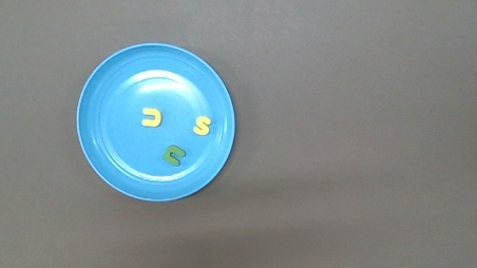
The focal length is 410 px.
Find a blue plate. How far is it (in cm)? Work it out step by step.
Pixel: (155, 112)
Edges: (156, 43), (156, 201)
Size in the image = 201 - 43 = 158 px
Actual size: about 19.7 cm
Distance from the camera = focal length * actual size / size in the image = 410 * 19.7 / 158 = 51.1 cm
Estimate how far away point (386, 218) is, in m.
0.557
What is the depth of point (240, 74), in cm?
52.2
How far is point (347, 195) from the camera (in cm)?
55.1
